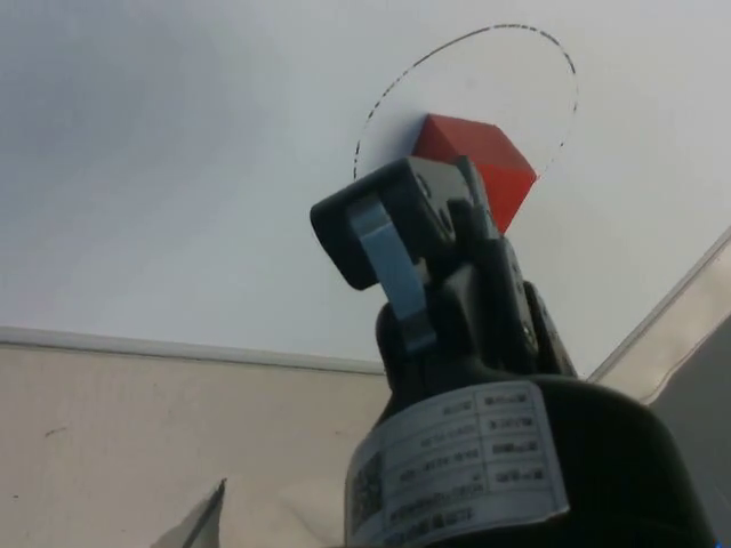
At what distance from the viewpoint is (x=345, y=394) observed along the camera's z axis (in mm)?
554

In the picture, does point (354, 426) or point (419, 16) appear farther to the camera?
point (354, 426)

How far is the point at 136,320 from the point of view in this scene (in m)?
0.426

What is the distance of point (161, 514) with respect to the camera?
0.587m

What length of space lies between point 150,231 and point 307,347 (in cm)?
15.4

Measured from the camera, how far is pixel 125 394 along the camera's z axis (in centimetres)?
47.4

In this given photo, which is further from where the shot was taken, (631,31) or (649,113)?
(649,113)

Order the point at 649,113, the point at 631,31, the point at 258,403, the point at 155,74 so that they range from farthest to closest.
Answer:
the point at 258,403 > the point at 649,113 > the point at 631,31 > the point at 155,74

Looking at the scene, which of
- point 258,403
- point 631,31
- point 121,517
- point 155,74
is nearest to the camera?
point 155,74

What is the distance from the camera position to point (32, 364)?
1.412 feet

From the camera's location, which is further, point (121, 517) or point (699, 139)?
point (121, 517)

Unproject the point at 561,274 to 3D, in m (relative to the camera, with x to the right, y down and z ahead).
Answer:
(0.147, -0.009, 0.528)

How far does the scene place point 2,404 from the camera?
0.446 meters

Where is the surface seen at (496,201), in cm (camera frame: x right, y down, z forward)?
(7.0, -4.6, 37.7)

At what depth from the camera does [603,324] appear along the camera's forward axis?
1.956 ft

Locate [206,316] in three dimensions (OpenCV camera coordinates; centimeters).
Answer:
(-10.3, 1.9, 44.3)

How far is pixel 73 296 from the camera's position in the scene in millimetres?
399

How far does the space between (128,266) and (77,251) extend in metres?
0.029

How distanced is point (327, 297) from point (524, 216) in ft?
0.473

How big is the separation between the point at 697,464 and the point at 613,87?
1.550ft

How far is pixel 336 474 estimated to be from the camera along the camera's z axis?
63.3cm

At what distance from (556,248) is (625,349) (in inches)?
7.38

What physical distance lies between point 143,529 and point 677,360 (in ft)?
1.724
